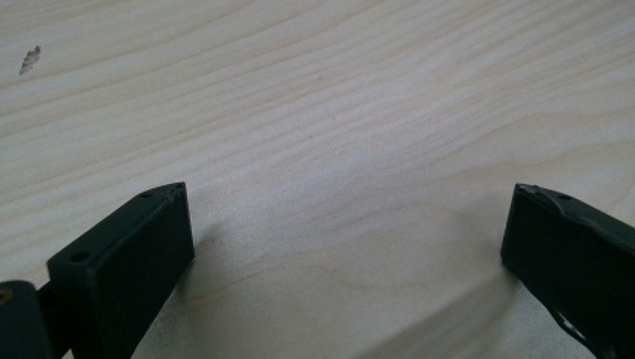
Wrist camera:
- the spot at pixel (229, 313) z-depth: 90 millimetres.
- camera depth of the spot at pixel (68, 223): 103 millimetres.
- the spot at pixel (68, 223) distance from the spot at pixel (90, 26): 96 millimetres.
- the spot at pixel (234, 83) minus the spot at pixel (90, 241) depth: 68 millimetres.
